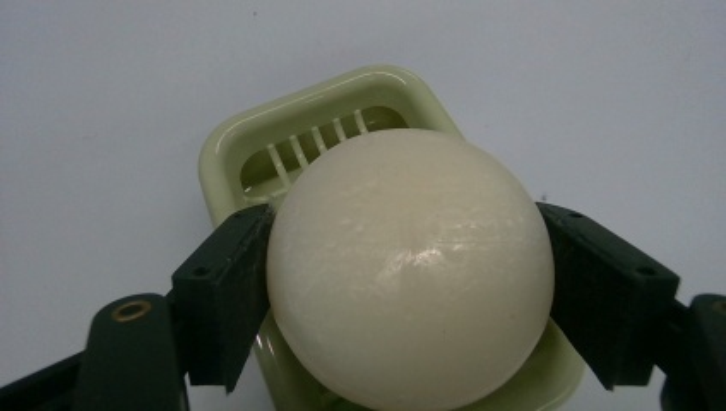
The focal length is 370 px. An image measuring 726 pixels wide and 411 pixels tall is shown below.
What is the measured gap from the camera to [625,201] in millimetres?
149

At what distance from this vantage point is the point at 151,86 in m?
0.174

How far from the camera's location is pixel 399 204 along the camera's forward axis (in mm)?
76

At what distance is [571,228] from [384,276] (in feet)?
0.145

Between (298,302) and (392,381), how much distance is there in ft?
0.077

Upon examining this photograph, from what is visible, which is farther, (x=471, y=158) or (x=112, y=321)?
(x=471, y=158)

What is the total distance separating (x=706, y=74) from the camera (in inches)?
6.77

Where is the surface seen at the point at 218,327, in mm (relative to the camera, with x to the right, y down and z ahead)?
(-26, 22, 66)

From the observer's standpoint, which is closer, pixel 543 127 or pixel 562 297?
pixel 562 297

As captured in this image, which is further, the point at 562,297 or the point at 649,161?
the point at 649,161

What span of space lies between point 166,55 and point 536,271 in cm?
19.0

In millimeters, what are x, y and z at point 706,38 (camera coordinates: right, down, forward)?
(167, -82, 180)

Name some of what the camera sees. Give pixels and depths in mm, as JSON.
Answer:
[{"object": "peeled white egg", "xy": [410, 266], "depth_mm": 71}, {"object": "pale green egg slicer", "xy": [257, 142], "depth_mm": 133}]

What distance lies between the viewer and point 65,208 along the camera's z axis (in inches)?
5.95

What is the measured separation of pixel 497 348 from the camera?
7.2 centimetres

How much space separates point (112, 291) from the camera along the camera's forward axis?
0.452 ft

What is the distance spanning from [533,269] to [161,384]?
6.9 cm

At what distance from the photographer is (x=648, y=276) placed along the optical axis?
6.4 centimetres
